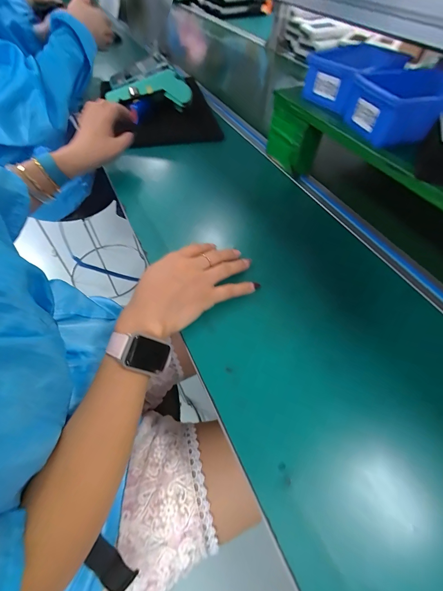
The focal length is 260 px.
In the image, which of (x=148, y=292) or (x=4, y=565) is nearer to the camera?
(x=4, y=565)

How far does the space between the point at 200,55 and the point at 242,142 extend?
6.939 feet

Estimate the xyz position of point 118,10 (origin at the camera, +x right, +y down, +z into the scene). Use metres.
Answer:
(-0.449, -1.245, 1.135)

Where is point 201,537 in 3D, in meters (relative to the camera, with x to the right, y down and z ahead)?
(-0.021, 0.255, 0.274)

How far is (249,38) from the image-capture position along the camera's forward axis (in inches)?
38.92

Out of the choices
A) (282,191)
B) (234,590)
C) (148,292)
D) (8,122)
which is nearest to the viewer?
(148,292)

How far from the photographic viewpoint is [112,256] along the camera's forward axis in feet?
4.353

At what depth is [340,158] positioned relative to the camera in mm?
383

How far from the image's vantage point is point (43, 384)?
0.219 m

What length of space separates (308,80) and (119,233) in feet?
3.555

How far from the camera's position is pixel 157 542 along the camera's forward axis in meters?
0.267

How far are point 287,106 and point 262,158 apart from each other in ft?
0.365

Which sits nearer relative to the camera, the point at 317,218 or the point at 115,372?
the point at 115,372

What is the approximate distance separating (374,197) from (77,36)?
66.4 cm

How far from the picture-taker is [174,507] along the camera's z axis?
278 mm

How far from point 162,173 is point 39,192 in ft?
1.109

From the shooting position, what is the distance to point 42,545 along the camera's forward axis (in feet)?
0.587

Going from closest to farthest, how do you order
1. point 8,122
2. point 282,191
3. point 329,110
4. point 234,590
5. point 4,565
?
point 4,565 < point 329,110 < point 282,191 < point 8,122 < point 234,590

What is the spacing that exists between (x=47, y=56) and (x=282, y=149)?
0.513m

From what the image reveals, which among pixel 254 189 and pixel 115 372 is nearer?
pixel 115 372

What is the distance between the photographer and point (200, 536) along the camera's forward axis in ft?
0.899

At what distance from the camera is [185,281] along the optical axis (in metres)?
0.284

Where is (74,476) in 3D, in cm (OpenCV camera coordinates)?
(-11.7, 14.4, 20.6)
